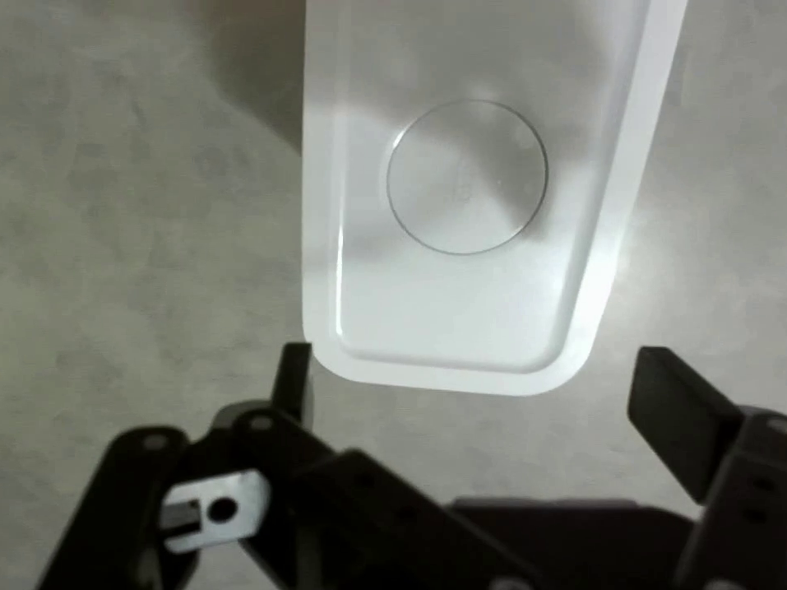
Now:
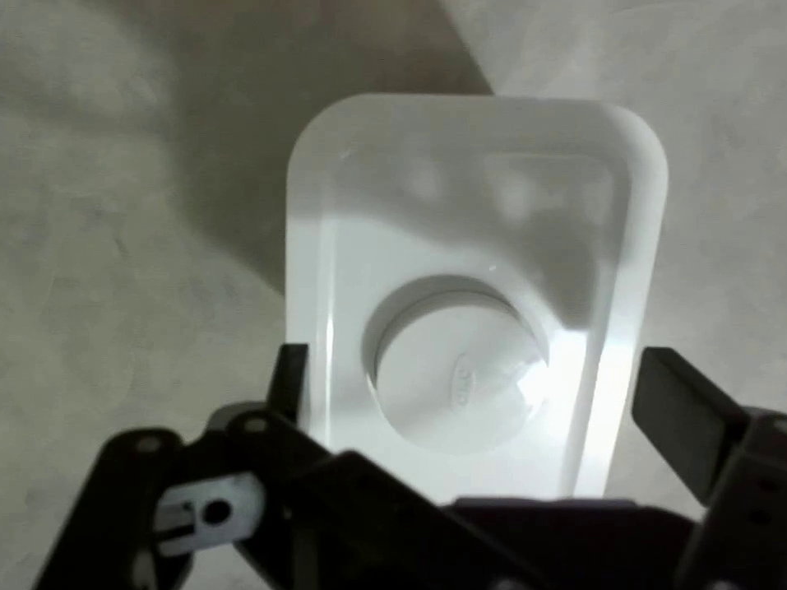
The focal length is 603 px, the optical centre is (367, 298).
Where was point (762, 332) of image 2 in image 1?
[776, 217]
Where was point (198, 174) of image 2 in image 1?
[214, 38]
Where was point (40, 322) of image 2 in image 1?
[65, 187]
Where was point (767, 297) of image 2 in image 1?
[784, 180]
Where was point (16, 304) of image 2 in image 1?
[42, 168]
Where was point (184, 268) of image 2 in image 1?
[201, 136]
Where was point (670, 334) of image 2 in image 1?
[681, 217]
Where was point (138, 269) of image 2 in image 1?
[157, 136]
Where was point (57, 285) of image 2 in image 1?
[80, 150]
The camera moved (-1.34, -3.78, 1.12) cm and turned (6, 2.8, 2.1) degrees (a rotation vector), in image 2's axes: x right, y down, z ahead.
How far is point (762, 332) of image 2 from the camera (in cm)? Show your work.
Match in image 1: (776, 217)
Lens distortion: small
Corrected for the turn = (776, 217) rotated by (-6, -2.8, -2.1) degrees = (729, 268)
Disparity in y = 268 - 332 = -64 px
Pixels from centre = 268 - 298 = -30 px
Depth = (focal length * move down - pixels from centre * move ahead) / disparity = (603 * (-3.78) - (-30) * 1.12) / (-64) = (-2279.34 - (-33.6)) / (-64) = -2245.74 / (-64) = 35.1 cm
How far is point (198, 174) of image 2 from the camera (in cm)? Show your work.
Match in image 1: (214, 38)
Lens distortion: small
Corrected for the turn = (214, 38) rotated by (-6, -2.8, -2.1) degrees = (181, 113)
Disparity in y = 113 - 174 = -61 px
Pixels from centre = 113 - 298 = -185 px
Depth = (focal length * move down - pixels from centre * move ahead) / disparity = (603 * (-3.78) - (-185) * 1.12) / (-61) = (-2279.34 - (-207.2)) / (-61) = -2072.14 / (-61) = 34.0 cm
